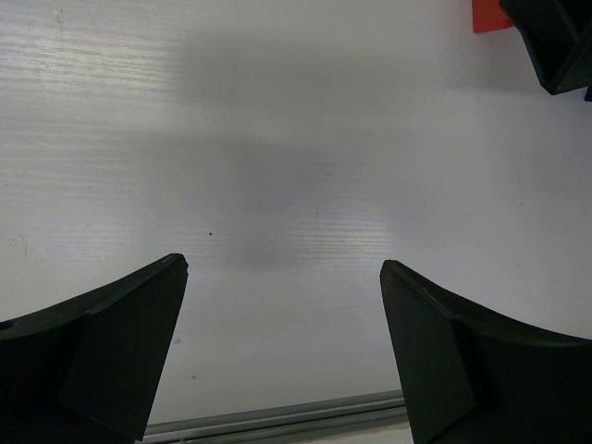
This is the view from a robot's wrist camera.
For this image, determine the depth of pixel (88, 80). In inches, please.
7.8 in
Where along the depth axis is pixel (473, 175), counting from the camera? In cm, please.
28.6 cm
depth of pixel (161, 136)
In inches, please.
8.5 in
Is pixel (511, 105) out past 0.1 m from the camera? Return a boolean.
true
